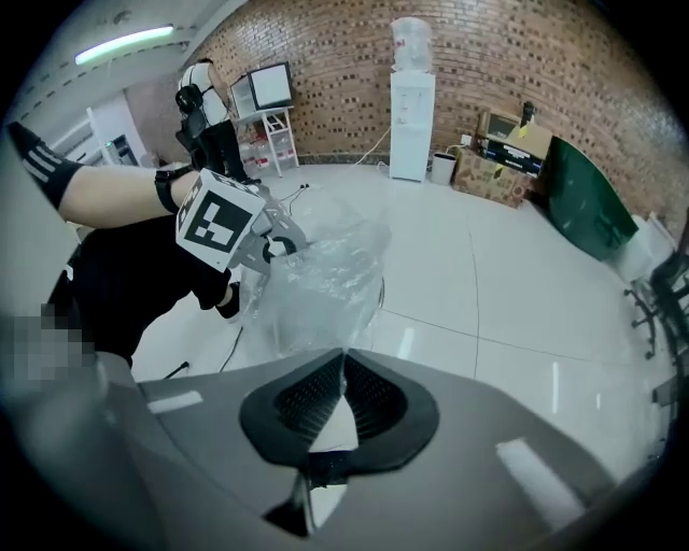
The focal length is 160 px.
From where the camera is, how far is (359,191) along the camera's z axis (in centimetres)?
116.3

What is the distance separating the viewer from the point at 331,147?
1.64 metres

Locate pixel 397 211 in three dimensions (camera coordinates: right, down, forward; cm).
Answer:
(32.6, -36.0, 94.0)

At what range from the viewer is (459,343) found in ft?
1.45

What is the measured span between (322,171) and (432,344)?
180.4 cm

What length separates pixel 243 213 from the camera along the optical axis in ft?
0.45

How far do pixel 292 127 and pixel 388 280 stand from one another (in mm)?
2183

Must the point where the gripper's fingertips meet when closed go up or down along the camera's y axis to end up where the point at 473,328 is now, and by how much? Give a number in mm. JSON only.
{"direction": "down", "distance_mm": 152}

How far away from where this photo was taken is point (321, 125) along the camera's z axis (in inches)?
57.73

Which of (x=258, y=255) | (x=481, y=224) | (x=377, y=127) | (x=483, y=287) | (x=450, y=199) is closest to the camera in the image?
(x=258, y=255)

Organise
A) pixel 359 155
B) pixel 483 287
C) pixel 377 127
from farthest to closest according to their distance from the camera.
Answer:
pixel 359 155 > pixel 377 127 > pixel 483 287

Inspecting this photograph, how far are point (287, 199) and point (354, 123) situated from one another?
3.669 ft

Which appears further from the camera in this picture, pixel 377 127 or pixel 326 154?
pixel 326 154

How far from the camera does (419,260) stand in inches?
26.62

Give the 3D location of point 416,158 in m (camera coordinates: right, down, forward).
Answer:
(0.560, -0.874, 1.069)

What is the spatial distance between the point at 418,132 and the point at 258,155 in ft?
5.68

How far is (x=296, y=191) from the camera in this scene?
4.280ft

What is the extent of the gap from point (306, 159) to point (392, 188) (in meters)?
1.38

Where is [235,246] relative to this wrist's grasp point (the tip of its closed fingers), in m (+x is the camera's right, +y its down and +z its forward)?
(-0.106, -0.077, 0.042)

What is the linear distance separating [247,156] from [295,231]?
263.0 centimetres

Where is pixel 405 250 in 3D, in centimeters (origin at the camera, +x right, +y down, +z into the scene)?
(28.1, -9.2, 72.4)

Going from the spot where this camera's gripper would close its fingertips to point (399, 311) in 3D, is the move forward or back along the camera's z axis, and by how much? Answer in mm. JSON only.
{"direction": "forward", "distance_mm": 437}

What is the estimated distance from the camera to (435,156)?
1.05 metres

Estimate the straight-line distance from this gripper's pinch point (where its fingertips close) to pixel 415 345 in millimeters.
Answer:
464

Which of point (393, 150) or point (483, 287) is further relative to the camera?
point (393, 150)

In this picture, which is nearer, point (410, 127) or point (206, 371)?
point (206, 371)

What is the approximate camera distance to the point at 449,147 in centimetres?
114.8
